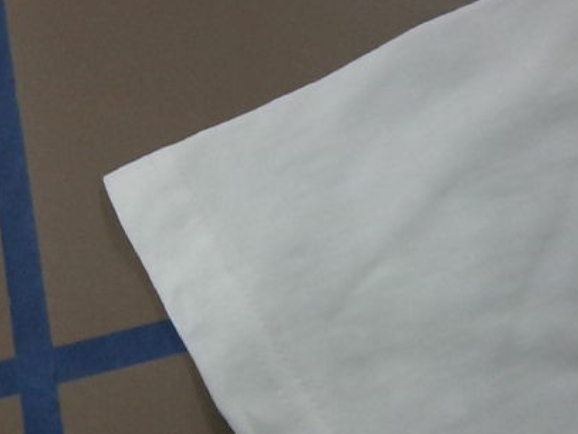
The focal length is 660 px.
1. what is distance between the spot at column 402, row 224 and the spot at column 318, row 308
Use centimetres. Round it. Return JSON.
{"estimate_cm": 3}
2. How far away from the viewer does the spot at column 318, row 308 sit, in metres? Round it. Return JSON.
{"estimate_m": 0.18}
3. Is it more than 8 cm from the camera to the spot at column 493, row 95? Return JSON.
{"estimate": true}
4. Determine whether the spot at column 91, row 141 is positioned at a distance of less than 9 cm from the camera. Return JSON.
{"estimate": false}
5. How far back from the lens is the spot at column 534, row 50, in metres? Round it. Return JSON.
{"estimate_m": 0.21}
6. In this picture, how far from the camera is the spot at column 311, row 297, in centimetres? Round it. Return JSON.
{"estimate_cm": 18}
